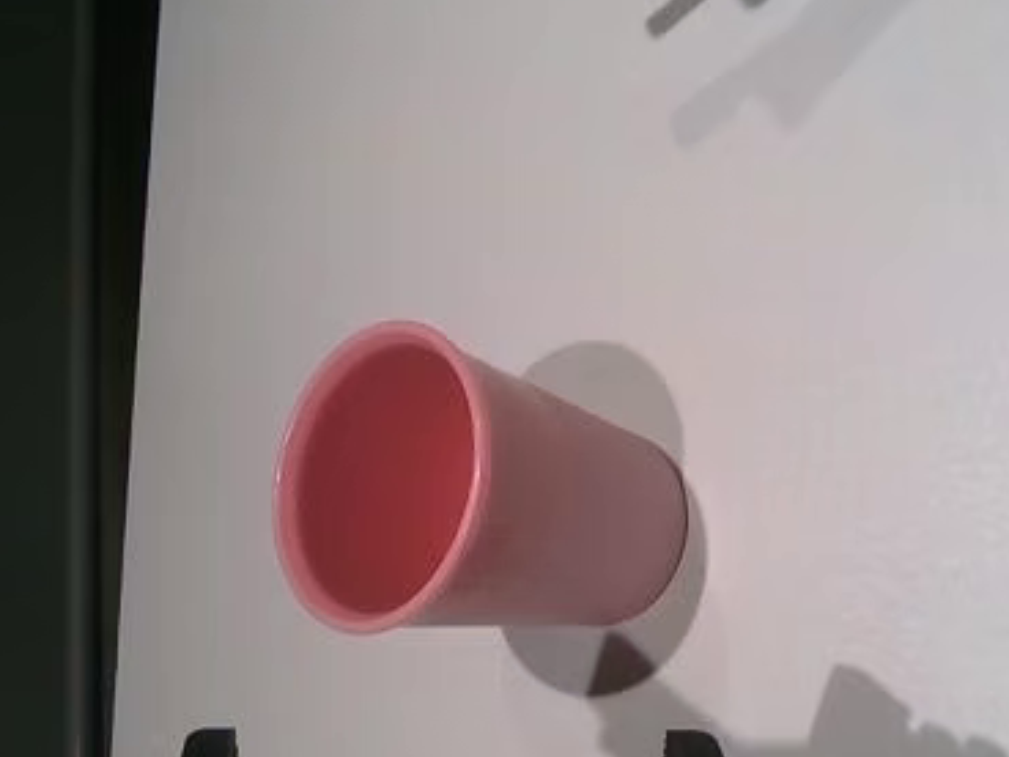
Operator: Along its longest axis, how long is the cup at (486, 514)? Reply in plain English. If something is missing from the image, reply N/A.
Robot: around 4.0 inches
